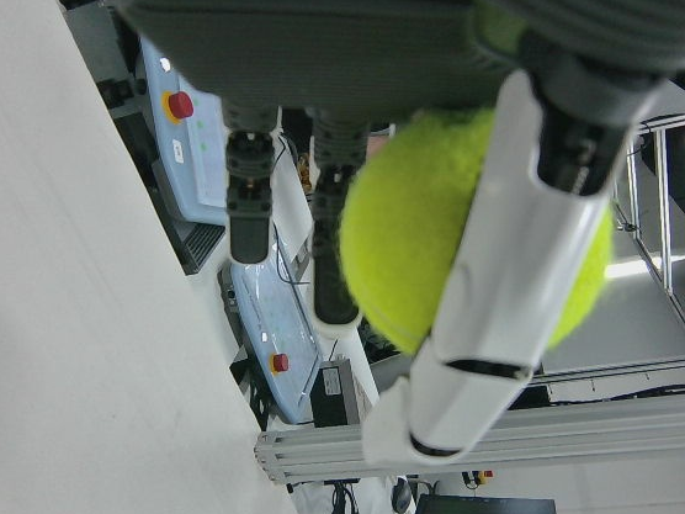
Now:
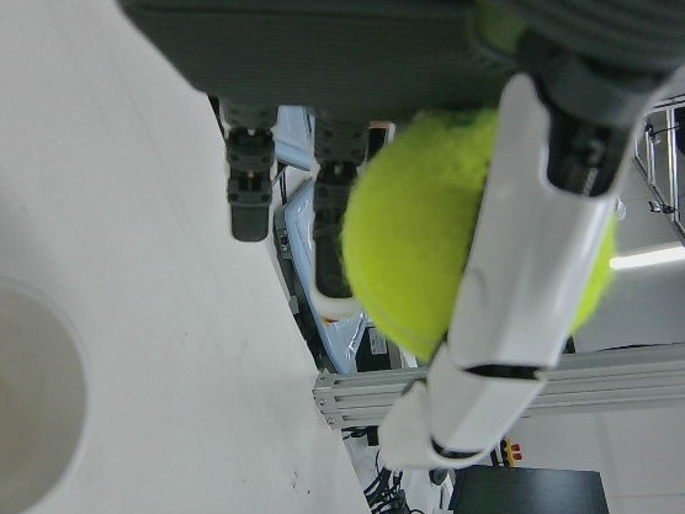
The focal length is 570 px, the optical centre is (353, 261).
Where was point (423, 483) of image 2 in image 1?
[384, 513]
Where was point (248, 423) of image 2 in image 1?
[182, 493]
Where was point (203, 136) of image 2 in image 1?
[136, 215]
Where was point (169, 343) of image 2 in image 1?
[95, 428]
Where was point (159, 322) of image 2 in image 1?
[85, 409]
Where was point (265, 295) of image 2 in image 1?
[202, 361]
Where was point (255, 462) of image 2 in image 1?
out of view
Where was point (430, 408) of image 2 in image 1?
on the gripper
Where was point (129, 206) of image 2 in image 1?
[54, 300]
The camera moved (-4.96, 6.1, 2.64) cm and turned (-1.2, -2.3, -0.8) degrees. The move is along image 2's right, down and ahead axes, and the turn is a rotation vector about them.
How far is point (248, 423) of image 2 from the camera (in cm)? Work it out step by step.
In image 1: (182, 493)
Lens distortion: small
Without the rotation = (182, 493) rotated by (1.2, 2.3, 0.8) degrees = (205, 475)
Disparity in y = 475 − 423 = 52 px
Pixels from centre = 475 − 261 = 214 px
Depth = (focal length × move down − pixels from centre × move ahead) ÷ disparity = (570 × 6.1 − 214 × 2.64) ÷ 52 = (3477 − 564.96) ÷ 52 = 2912.04 ÷ 52 = 56.0 cm
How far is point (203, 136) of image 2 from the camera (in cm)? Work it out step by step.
In image 1: (136, 215)
Lens distortion: small
Without the rotation = (136, 215) rotated by (1.2, 2.3, 0.8) degrees = (162, 201)
Disparity in y = 201 − 136 = 65 px
Pixels from centre = 201 − 261 = -60 px
Depth = (focal length × move down − pixels from centre × move ahead) ÷ disparity = (570 × 6.1 − (-60) × 2.64) ÷ 65 = (3477 − (-158.4)) ÷ 65 = 3635.4 ÷ 65 = 55.9 cm
